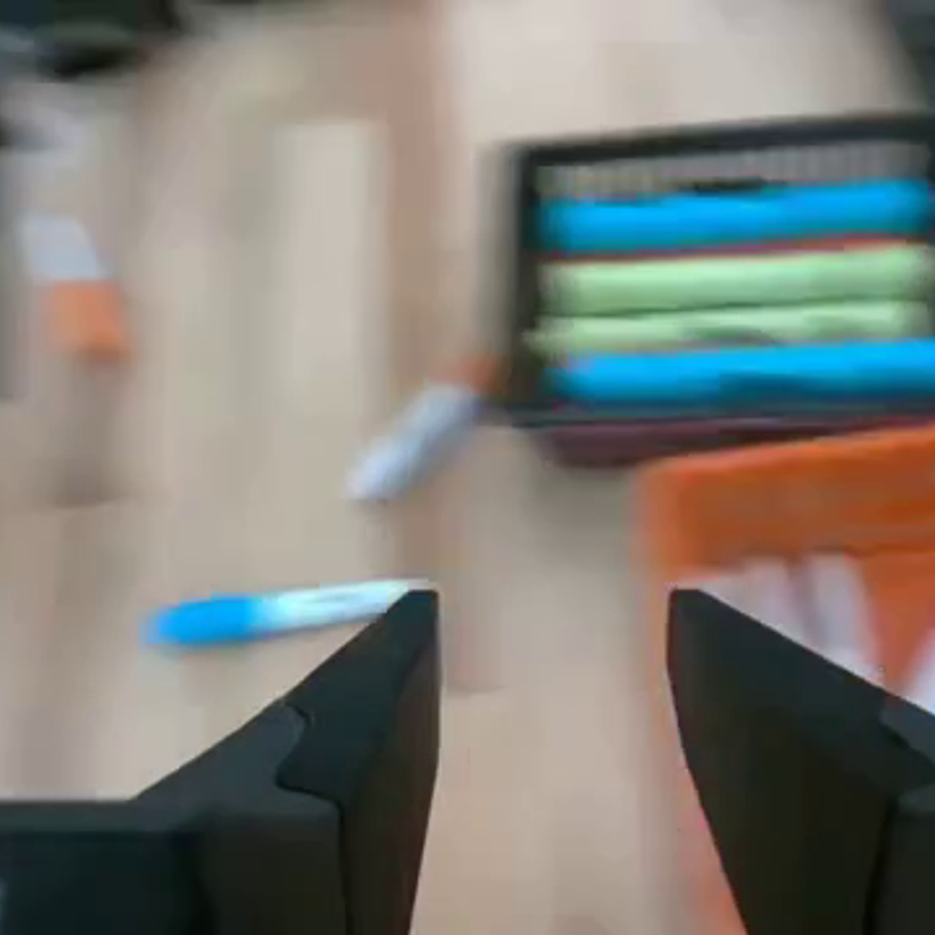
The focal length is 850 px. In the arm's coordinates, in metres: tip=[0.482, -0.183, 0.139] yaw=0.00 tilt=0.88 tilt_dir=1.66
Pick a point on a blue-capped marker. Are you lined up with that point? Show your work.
Blue-capped marker: at (229, 619)
Where the gripper would land if lowered straight down: (564, 796)
Error right in the picture ≈ -0.102 m
Error up in the picture ≈ 0.053 m
Picture right, in the arm's axes = (cos(yaw), sin(yaw)) = (cos(0.00), sin(0.00)) = (1.000, 0.000)
Picture up, in the arm's axes = (-sin(yaw), cos(yaw)) = (0.000, 1.000)
Move = error right · picture right + error up · picture up = -0.102 · (1.000, 0.000) + 0.053 · (0.000, 1.000) = (-0.102, 0.053) m
Goal = tip + move = (0.482, -0.183) + (-0.102, 0.053) = (0.380, -0.130) m
Distance to move = √((-0.102)² + 0.053²) = 0.115 m
Lined up (within 0.02 m)? 0.115 ≥ 0.02, so no
